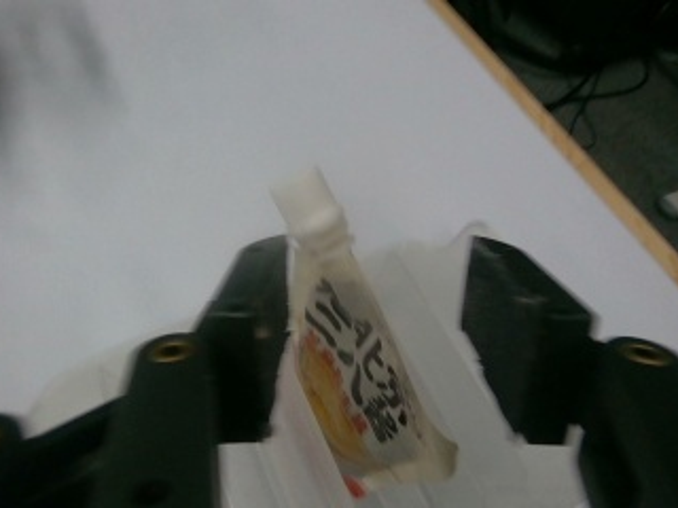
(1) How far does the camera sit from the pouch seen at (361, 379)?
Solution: approximately 16.1 cm
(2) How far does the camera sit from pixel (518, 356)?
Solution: approximately 7.8 cm
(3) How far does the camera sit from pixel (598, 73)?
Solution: approximately 158.8 cm
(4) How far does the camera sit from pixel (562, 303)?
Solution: approximately 7.4 cm
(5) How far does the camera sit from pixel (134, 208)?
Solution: approximately 32.3 cm
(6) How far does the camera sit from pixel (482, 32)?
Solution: approximately 148.9 cm
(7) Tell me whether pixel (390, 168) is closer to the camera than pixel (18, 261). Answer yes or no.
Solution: no
